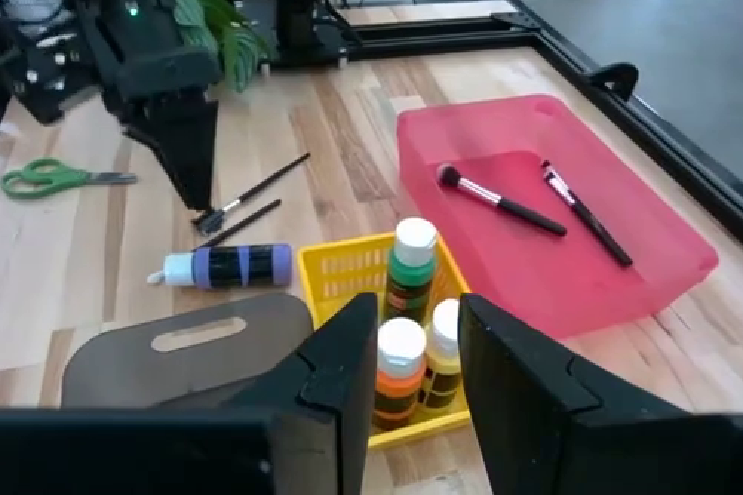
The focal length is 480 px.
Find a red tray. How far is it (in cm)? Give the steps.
Pixel: (549, 277)
Opposite edges: (426, 108), (642, 316)
Size in the image = sqrt((642 - 426)^2 + (316 - 108)^2) = 300 px
Real size: about 27.5 cm
Depth = focal length * real size / size in the image = 480 * 27.5 / 300 = 44.0 cm
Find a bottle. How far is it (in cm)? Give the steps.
Pixel: (411, 260)
Opposite edges: (387, 266), (434, 273)
Size in the image = sqrt((434 - 387)^2 + (273 - 266)^2) = 48 px
Real size: about 3.3 cm
Depth = focal length * real size / size in the image = 480 * 3.3 / 48 = 33.0 cm
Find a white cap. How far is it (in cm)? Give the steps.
Pixel: (401, 338)
Opposite edges: (400, 378), (403, 318)
Size in the image = sqrt((403 - 400)^2 + (378 - 318)^2) = 60 px
Real size: about 3.3 cm
Depth = focal length * real size / size in the image = 480 * 3.3 / 60 = 26.4 cm
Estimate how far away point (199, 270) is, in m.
0.383
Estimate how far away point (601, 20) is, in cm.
316.1
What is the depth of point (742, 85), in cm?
263.6
